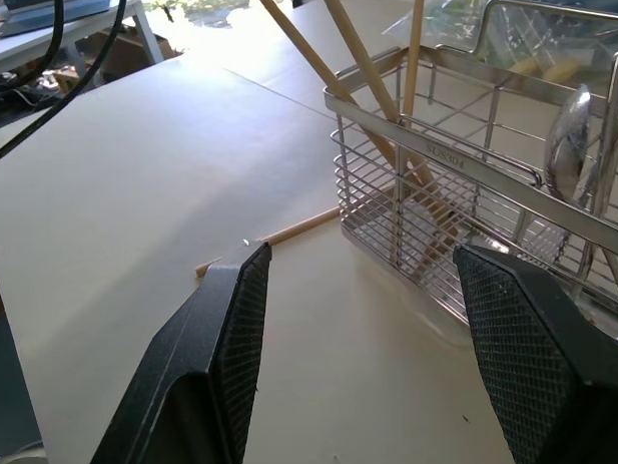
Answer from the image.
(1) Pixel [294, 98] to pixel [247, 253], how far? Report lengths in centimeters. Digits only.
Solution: 49.6
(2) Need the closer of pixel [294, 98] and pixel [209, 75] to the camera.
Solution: pixel [294, 98]
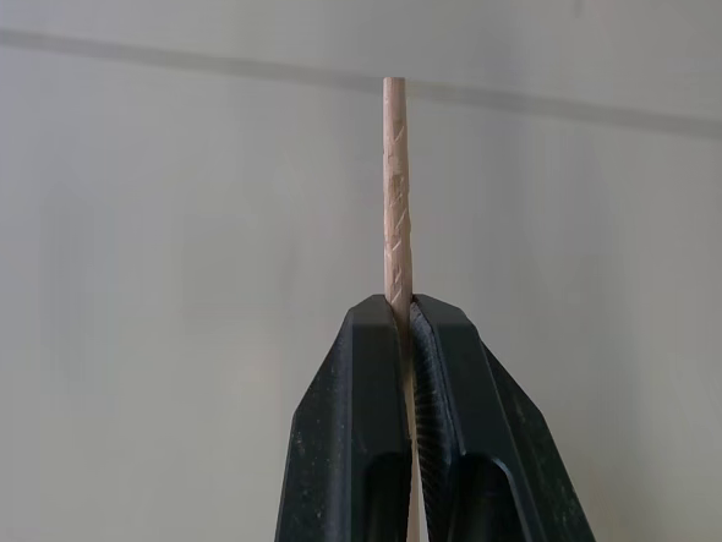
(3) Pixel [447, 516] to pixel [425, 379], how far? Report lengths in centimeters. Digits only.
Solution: 2.0
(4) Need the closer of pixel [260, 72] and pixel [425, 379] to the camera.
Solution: pixel [425, 379]
